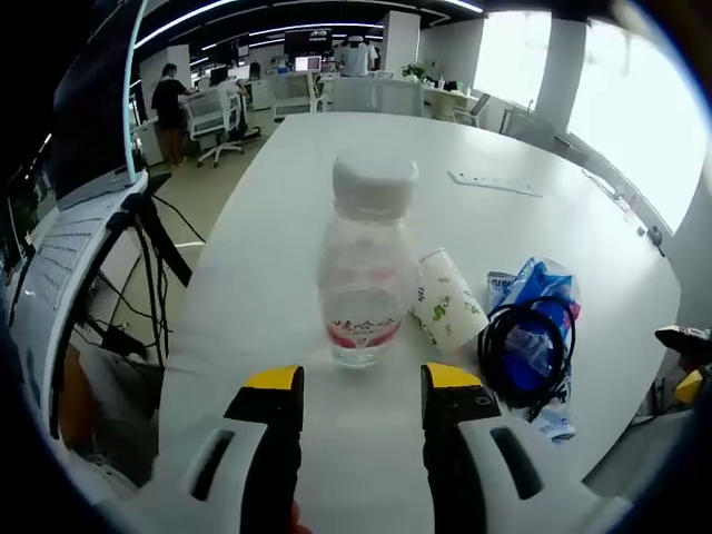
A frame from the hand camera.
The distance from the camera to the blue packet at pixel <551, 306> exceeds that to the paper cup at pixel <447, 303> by 3.3 cm.
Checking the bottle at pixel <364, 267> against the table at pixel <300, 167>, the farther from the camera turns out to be the table.
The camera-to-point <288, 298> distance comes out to 24.1 cm.
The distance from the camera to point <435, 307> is 18.5 cm.
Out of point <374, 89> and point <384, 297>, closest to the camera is point <384, 297>.
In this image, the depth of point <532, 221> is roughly 38.1 cm.
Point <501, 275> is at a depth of 25.2 cm.
